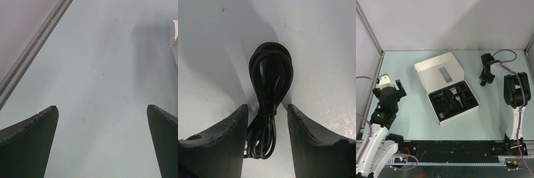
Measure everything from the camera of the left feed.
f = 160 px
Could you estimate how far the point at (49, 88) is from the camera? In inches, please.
roughly 14.5 in

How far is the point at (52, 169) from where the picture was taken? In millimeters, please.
roughly 306 mm

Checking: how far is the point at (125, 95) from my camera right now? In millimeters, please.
roughly 354 mm

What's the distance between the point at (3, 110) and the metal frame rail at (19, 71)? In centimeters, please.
roughly 11.1 cm

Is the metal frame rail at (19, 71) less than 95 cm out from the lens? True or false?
true

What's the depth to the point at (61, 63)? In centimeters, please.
roughly 39.0 cm

